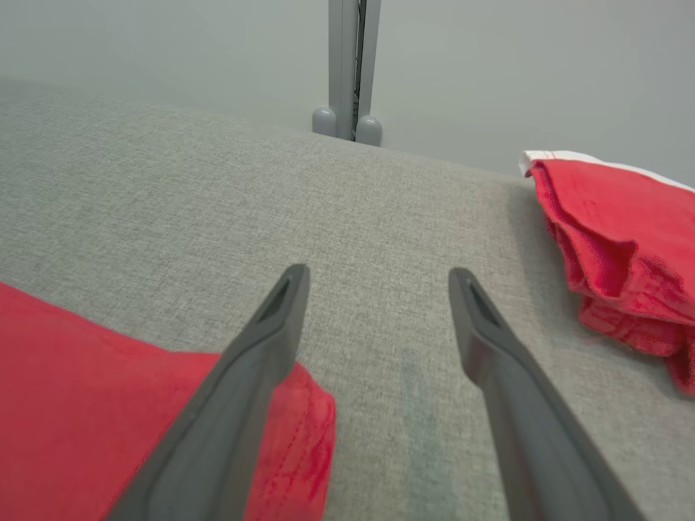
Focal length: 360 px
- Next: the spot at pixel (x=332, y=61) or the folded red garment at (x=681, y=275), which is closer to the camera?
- The folded red garment at (x=681, y=275)
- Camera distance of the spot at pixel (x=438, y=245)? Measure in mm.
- 187 millimetres
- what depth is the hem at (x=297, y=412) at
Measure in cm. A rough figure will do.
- 11 centimetres
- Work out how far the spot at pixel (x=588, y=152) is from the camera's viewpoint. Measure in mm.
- 467 millimetres
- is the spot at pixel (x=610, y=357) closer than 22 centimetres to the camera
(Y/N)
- Y
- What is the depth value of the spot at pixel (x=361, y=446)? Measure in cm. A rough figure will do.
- 12 centimetres
